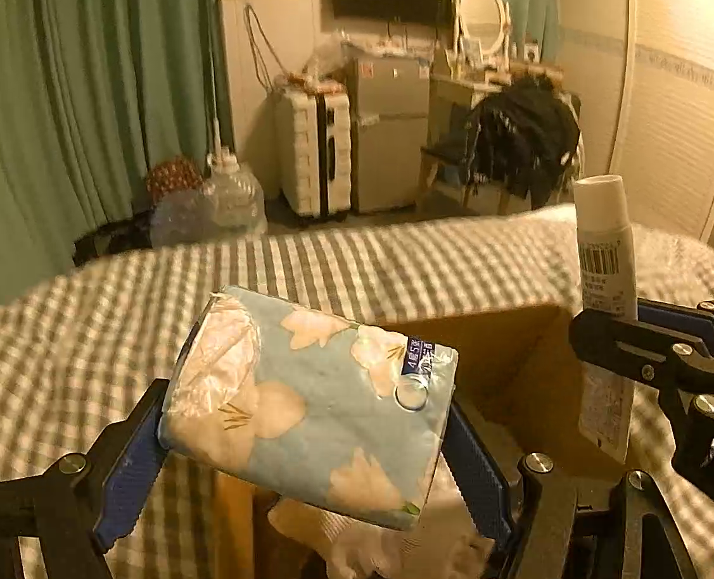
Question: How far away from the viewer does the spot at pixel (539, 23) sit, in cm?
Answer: Roughly 200.4 centimetres.

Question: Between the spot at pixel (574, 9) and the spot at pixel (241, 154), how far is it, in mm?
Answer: Roughly 2481 millimetres.

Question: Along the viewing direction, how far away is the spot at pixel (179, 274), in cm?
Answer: Roughly 36.1 centimetres.

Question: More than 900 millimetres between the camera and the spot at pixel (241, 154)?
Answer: Yes.

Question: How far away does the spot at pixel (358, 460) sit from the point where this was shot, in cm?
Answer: Roughly 8.1 centimetres.

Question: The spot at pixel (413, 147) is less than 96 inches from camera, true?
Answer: Yes.

